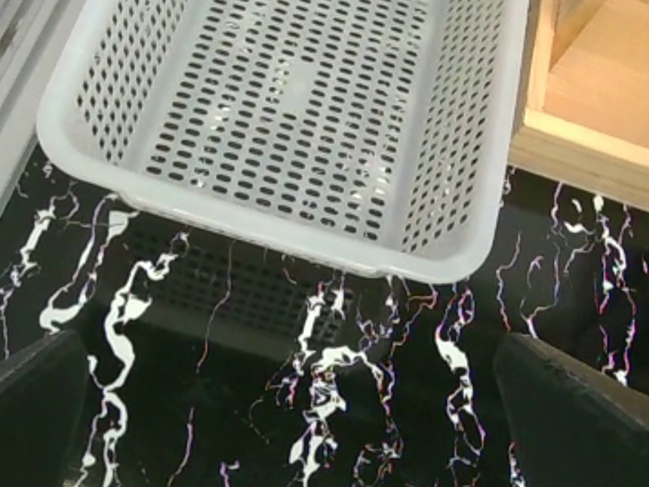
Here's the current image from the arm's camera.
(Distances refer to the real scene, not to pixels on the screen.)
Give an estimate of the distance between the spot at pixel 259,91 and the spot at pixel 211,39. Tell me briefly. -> Just about 5.9 cm.
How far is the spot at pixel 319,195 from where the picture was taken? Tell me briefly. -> The depth is 51.4 cm.
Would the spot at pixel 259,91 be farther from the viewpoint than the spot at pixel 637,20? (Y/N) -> N.
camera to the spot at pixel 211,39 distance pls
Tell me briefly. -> Somewhere near 55.1 cm.
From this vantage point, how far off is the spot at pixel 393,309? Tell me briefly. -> Looks like 49.4 cm.
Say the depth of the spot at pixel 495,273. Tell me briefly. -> I'd estimate 52.3 cm.
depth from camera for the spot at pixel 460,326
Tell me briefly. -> Close to 50.0 cm.
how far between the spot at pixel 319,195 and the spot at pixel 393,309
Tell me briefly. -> Roughly 9.8 cm.
